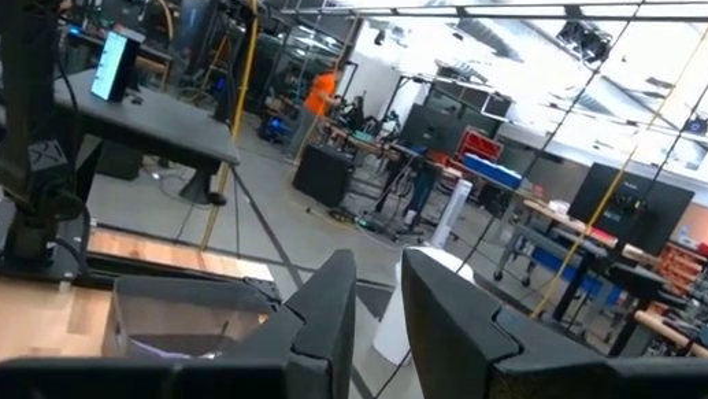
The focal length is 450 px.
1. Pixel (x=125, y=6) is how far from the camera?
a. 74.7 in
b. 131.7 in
b
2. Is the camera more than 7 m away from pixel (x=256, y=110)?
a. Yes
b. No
b
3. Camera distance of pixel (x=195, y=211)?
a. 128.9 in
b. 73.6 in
a
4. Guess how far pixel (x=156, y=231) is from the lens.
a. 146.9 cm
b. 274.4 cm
b
